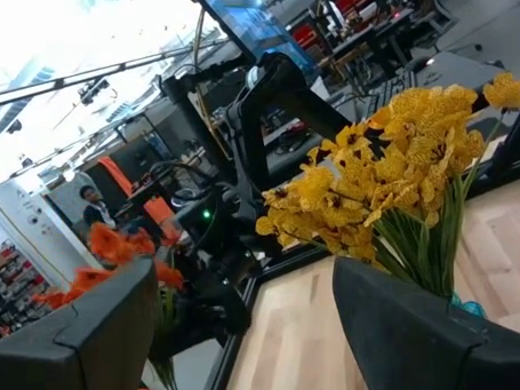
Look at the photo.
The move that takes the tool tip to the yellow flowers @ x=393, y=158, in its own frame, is 107 millimetres to the right, 3 millimetres up and 141 millimetres forward.
